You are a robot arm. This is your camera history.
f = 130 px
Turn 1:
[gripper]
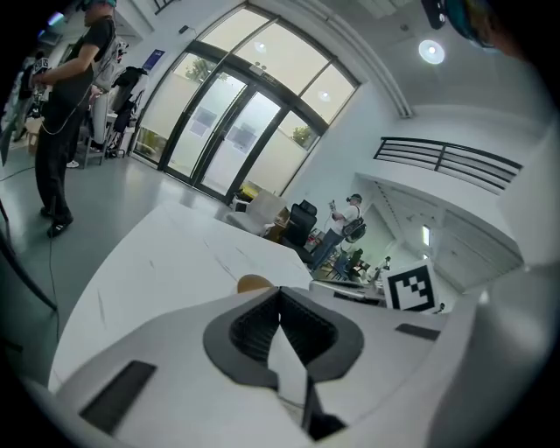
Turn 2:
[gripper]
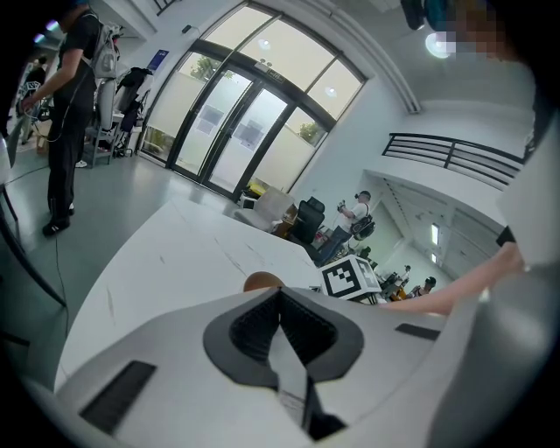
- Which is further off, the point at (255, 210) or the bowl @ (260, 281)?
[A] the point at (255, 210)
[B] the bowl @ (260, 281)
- A
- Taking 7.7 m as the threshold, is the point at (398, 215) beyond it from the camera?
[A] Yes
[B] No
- B
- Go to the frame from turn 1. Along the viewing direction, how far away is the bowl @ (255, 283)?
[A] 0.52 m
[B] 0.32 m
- B
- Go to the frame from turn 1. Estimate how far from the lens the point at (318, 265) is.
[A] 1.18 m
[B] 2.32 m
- B
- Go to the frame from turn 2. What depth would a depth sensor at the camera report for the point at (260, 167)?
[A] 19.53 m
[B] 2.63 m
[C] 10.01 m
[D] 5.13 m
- B
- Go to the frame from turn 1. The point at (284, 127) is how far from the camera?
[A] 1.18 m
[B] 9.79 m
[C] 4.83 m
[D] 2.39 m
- D
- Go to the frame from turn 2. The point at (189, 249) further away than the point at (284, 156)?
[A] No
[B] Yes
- A
